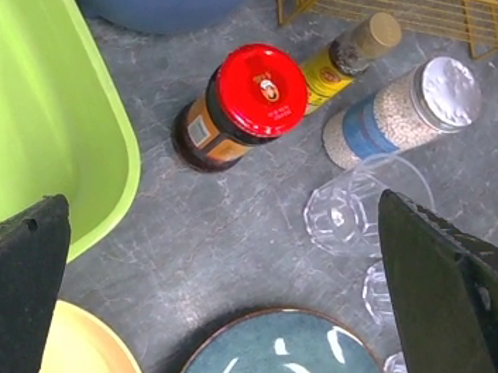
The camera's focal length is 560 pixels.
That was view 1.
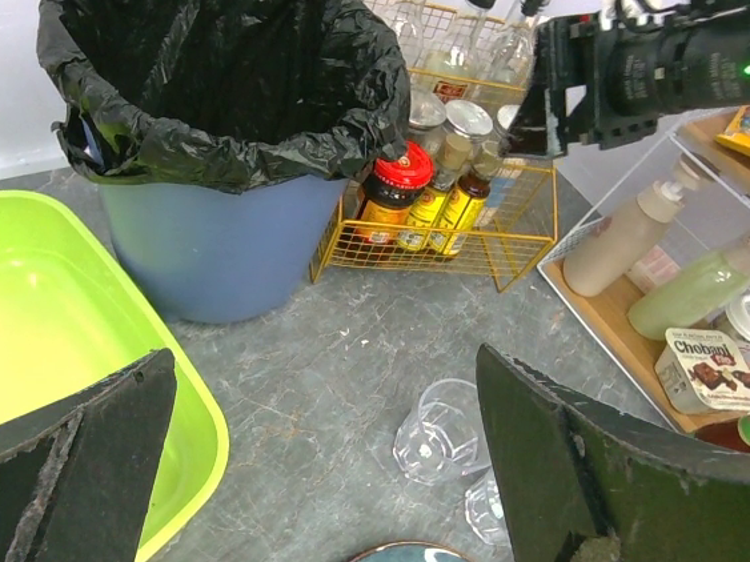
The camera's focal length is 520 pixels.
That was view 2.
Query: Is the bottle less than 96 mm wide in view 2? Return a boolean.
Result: True
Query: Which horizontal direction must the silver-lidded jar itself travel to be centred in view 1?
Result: Left
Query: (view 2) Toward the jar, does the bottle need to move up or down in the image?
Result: Up
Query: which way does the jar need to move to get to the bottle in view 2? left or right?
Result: Right
